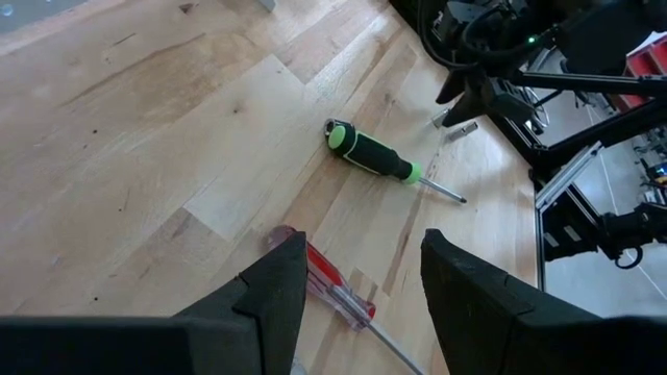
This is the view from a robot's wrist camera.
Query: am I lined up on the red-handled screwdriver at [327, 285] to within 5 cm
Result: nope
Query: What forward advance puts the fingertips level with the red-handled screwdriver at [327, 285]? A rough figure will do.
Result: It's 10 cm.
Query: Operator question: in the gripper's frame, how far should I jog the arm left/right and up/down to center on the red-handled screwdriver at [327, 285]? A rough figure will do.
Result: Go 2 cm left and 9 cm down.
